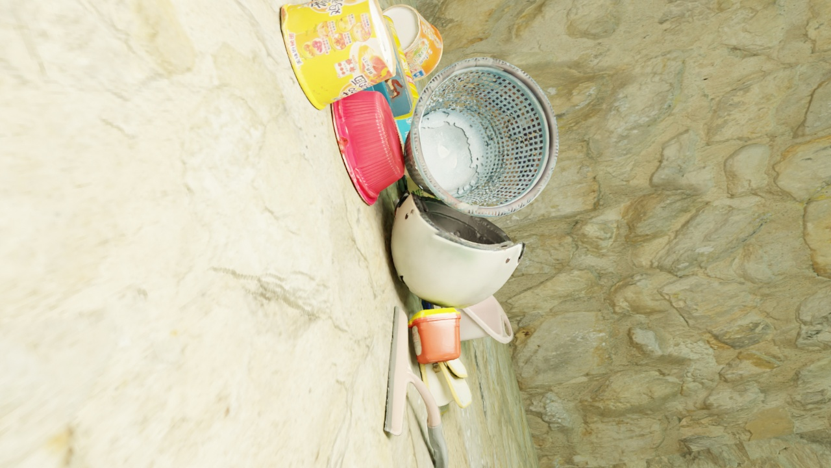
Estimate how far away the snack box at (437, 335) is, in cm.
94.0
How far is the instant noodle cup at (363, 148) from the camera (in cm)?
91.2
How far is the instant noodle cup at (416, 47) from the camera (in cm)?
134.2
